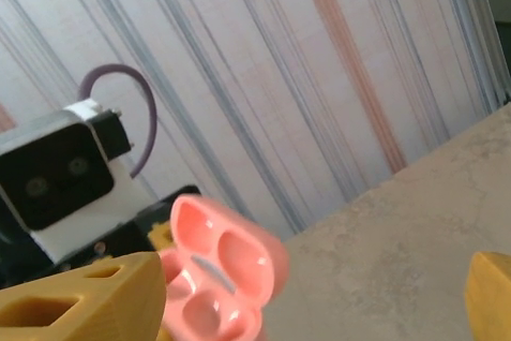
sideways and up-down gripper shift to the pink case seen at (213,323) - 1.3 inches to the left and 1.8 inches down
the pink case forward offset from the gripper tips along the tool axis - 0.8 inches
